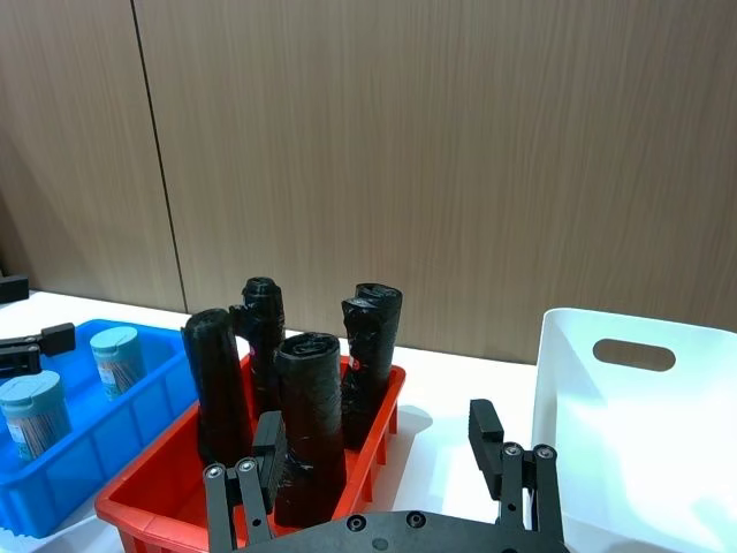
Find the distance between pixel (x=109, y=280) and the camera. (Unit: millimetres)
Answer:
roughly 792 millimetres
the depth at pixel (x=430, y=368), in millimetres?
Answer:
roughly 609 millimetres
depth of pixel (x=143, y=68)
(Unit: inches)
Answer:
roughly 24.7 inches
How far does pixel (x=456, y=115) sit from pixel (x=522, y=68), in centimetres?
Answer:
roughly 8.4 centimetres
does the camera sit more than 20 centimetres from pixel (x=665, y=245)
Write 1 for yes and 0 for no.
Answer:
1
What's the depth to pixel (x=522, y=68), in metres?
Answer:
roughly 0.491 metres
